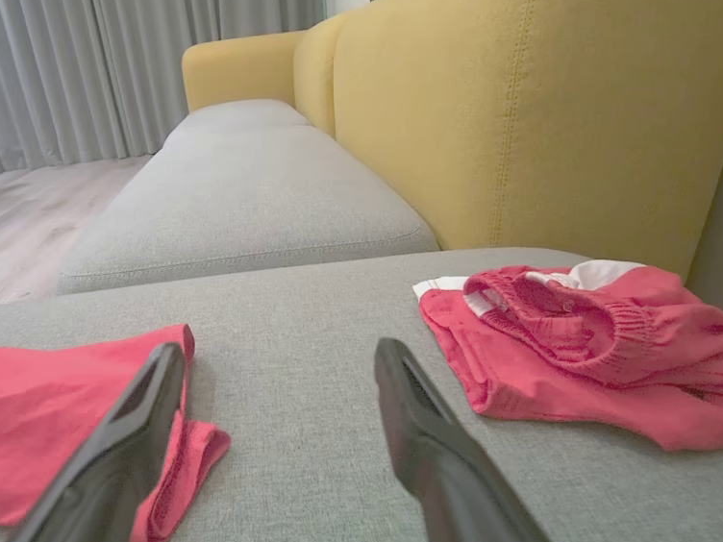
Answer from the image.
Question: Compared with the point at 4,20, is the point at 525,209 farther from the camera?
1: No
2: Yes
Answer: 1

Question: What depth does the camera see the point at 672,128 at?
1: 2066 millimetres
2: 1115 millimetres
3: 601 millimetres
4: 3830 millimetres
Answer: 3

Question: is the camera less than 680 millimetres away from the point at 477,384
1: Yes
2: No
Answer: 1

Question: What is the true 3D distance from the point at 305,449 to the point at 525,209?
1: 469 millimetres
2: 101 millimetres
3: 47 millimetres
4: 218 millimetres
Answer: 1

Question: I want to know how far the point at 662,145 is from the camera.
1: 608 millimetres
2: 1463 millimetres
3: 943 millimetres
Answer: 1

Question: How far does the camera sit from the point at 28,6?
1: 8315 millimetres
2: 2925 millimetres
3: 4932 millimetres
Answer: 2

